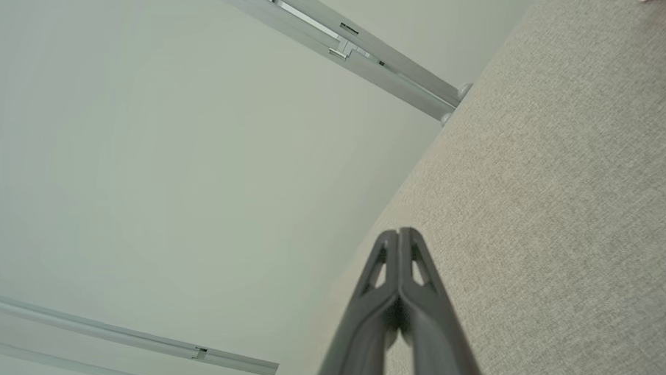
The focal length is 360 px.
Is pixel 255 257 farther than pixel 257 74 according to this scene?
Yes

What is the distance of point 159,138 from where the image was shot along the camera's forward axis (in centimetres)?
77.3

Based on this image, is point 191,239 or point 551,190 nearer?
point 551,190

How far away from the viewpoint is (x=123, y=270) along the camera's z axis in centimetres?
95.0

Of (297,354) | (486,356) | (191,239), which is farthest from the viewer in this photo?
(191,239)

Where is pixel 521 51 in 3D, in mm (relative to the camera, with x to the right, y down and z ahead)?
(159, -116, 294)

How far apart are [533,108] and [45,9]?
781mm

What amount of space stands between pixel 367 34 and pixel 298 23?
11.9cm

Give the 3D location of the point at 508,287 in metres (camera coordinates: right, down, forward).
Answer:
(0.101, 0.058, 0.194)

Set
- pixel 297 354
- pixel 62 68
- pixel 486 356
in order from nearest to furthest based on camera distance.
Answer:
pixel 486 356, pixel 297 354, pixel 62 68

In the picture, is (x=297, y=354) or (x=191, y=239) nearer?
(x=297, y=354)

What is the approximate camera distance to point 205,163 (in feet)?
2.609

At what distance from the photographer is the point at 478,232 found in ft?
0.786

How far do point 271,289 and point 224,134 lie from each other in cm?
42.3

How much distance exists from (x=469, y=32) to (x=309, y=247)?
57.2cm

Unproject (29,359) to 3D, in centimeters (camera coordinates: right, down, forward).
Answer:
(-73.3, 41.8, 93.2)

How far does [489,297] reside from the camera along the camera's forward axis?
0.205m

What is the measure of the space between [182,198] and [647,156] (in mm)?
834

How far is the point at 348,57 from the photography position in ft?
2.191

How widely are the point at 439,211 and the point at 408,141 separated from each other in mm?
446

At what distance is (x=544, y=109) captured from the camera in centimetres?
22.9

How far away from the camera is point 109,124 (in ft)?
2.501

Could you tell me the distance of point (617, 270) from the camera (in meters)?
0.142
